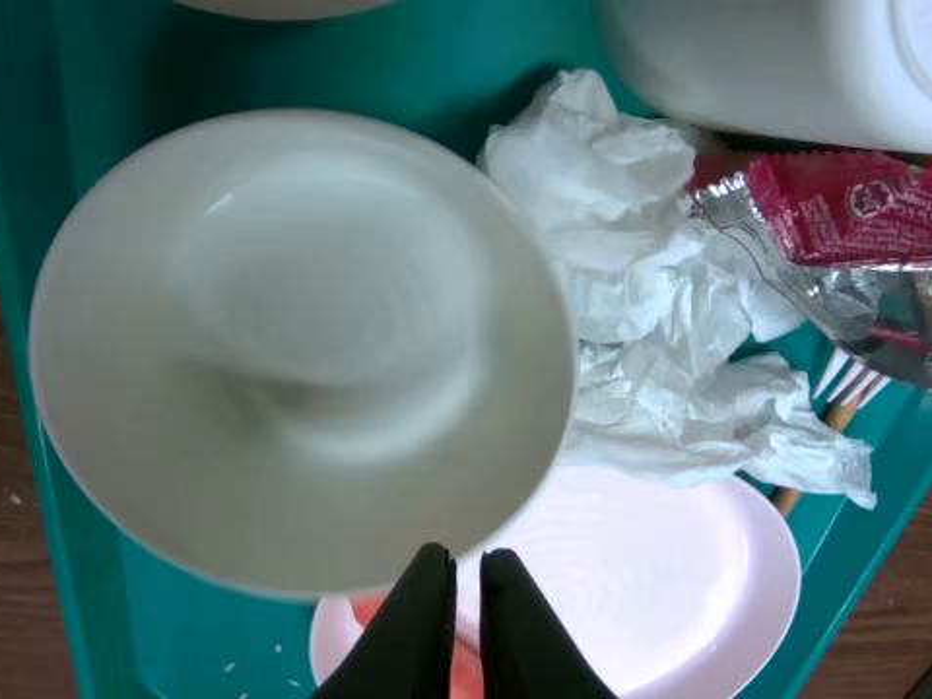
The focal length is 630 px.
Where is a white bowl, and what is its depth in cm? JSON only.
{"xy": [301, 362], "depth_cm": 18.5}
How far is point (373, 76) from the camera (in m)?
0.16
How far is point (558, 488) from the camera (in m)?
0.23
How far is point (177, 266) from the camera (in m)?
0.16
